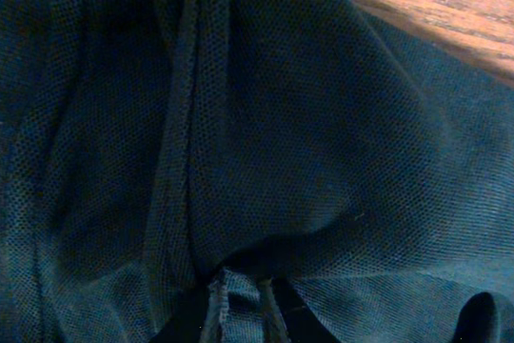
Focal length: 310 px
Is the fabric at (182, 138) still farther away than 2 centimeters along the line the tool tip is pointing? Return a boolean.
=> False
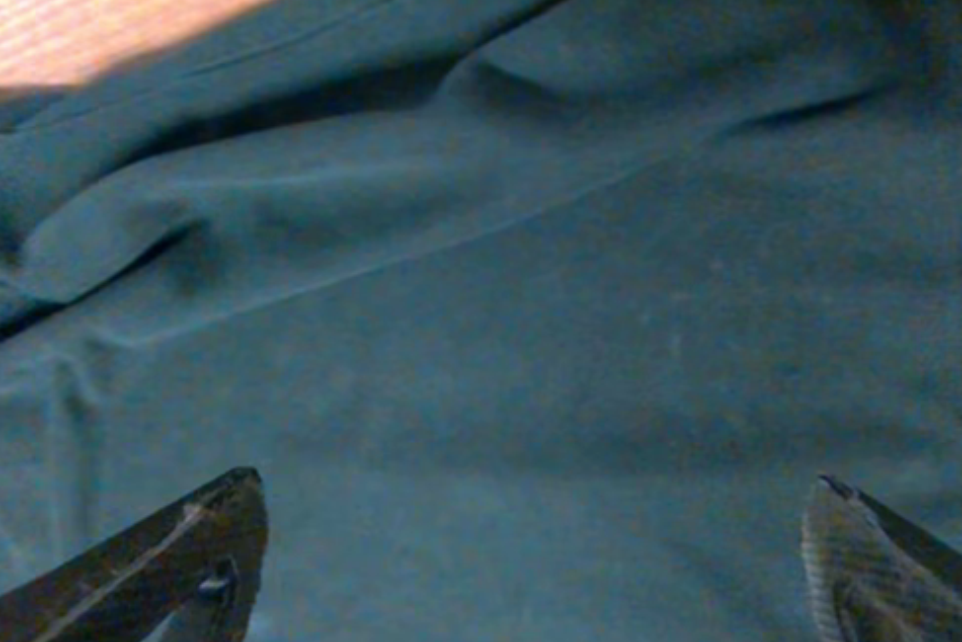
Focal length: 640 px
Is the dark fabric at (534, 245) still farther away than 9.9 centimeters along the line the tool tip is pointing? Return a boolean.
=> True
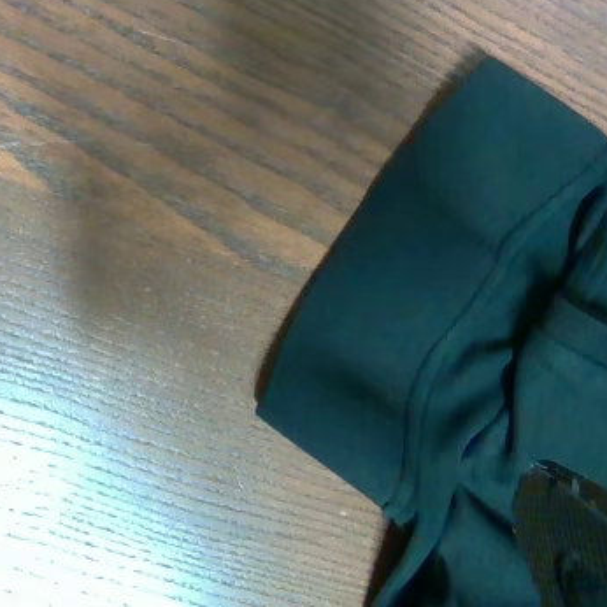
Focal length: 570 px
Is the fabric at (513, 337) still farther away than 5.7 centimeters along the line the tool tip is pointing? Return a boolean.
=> True
